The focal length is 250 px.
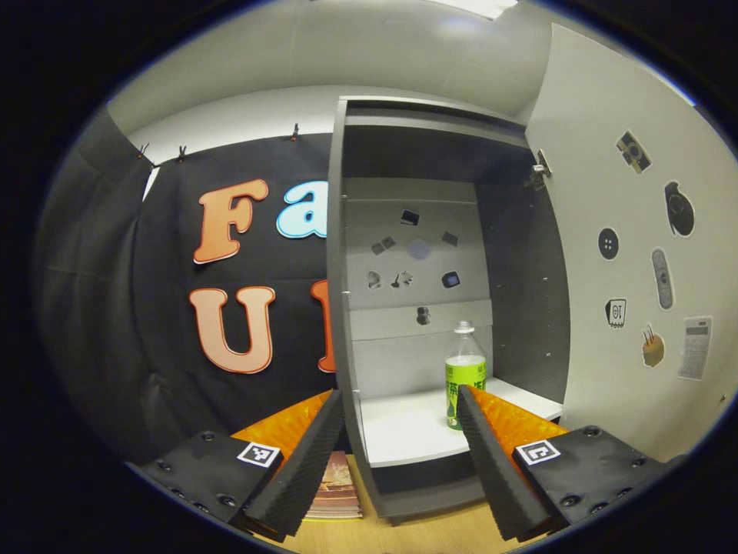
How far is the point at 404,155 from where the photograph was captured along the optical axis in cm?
45.4

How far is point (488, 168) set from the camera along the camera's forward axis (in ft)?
1.619

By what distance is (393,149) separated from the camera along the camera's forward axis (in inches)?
16.92

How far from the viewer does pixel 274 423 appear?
3.89 inches

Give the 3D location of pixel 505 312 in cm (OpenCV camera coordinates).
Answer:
(31.1, 9.2, 49.7)

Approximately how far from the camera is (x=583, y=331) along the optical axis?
262 mm

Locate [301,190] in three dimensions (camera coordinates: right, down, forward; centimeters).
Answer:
(-22.5, -31.7, 73.7)

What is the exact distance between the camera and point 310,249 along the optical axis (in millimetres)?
698

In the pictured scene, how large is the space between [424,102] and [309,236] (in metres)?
0.511

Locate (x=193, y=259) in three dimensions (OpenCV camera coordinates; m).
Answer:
(-0.592, -0.066, 0.668)

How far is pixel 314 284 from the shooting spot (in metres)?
0.679

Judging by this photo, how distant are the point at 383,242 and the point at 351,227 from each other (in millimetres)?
89

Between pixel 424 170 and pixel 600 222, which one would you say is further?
pixel 424 170

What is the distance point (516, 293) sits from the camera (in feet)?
1.504

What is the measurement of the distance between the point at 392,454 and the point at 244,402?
1.947 feet

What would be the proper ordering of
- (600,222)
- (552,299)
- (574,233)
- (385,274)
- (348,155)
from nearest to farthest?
1. (600,222)
2. (574,233)
3. (552,299)
4. (348,155)
5. (385,274)

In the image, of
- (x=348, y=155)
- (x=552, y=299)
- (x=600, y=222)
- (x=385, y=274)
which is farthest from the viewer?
(x=385, y=274)

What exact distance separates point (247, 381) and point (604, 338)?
86.3 cm

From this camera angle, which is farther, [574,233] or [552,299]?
[552,299]

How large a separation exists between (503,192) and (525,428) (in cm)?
55.3

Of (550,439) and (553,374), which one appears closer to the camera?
(550,439)

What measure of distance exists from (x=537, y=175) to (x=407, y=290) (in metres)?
0.404

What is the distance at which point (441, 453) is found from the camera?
244mm
